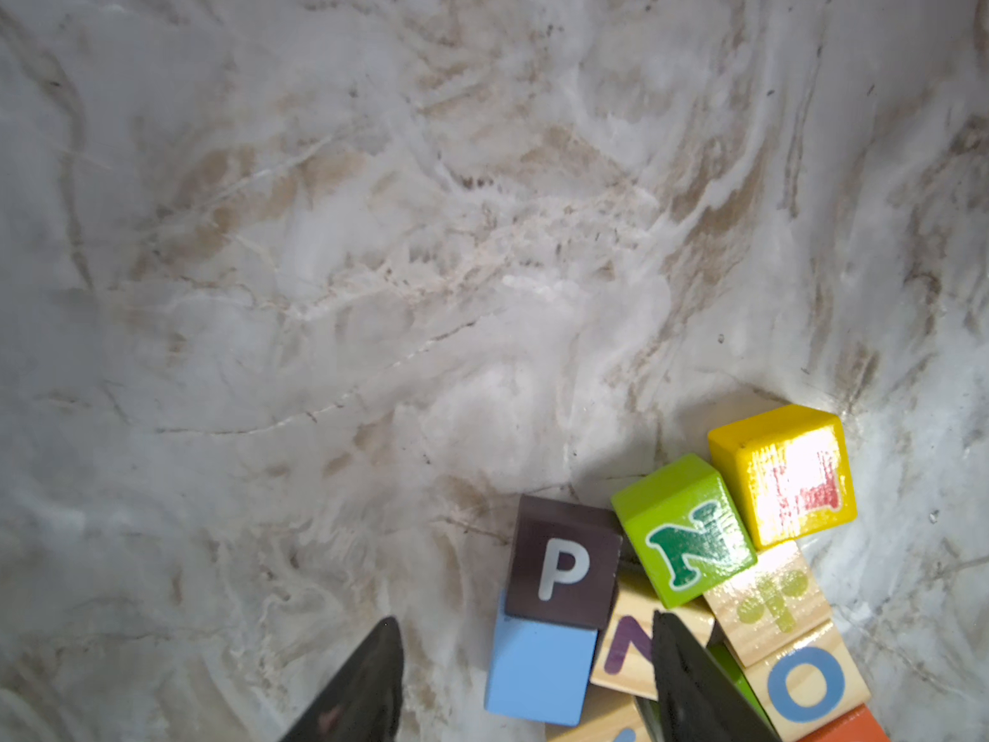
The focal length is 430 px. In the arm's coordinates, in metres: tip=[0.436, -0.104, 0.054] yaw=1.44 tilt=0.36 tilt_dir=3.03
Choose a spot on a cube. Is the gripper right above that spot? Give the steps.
Cube: pixel (567, 537)
Where the gripper would land: (532, 574)
Gap right in the image ~ 0.009 m
Gap up in the image ~ 0.010 m
Image right, in the arm's axes = (cos(yaw), sin(yaw)) = (cos(1.44), sin(1.44)) = (0.130, 0.991)
Image up, in the arm's axes = (-sin(yaw), cos(yaw)) = (-0.991, 0.130)
Move = gap right * image right + gap up * image up = 0.009 * (0.130, 0.991) + 0.010 * (-0.991, 0.130) = (-0.009, 0.010) m
New position = tip + move = (0.436, -0.104) + (-0.009, 0.010) = (0.427, -0.094) m
Length of the move = sqrt((-0.009)**2 + 0.010**2) = 0.013 m
Lined up (within 0.02 m)? 0.013 < 0.02, so yes
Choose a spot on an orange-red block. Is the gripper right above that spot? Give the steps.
Orange-red block: pixel (854, 738)
Where the gripper would land: (532, 574)
Gap right in the image ~ 0.099 m
Gap up in the image ~ -0.052 m
Image right, in the arm's axes = (cos(yaw), sin(yaw)) = (cos(1.44), sin(1.44)) = (0.130, 0.991)
Image up, in the arm's axes = (-sin(yaw), cos(yaw)) = (-0.991, 0.130)
Move = gap right * image right + gap up * image up = 0.099 * (0.130, 0.991) + (-0.052) * (-0.991, 0.130) = (0.064, 0.091) m
New position = tip + move = (0.436, -0.104) + (0.064, 0.091) = (0.500, -0.013) m
Length of the move = sqrt(0.064**2 + 0.091**2) = 0.111 m
Lined up (within 0.02 m)? 0.111 >= 0.02, so no
